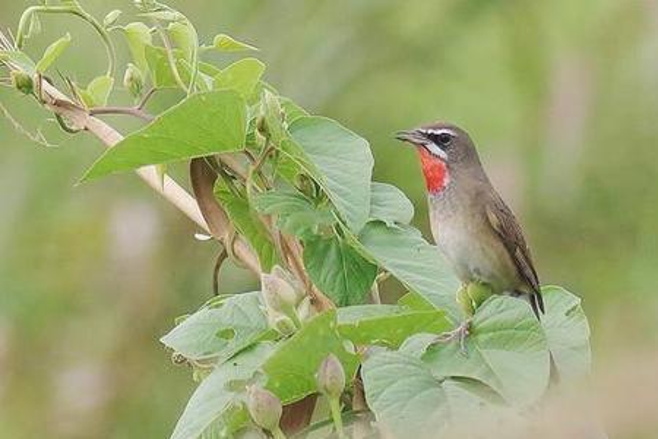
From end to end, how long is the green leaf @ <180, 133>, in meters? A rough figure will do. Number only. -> 0.1
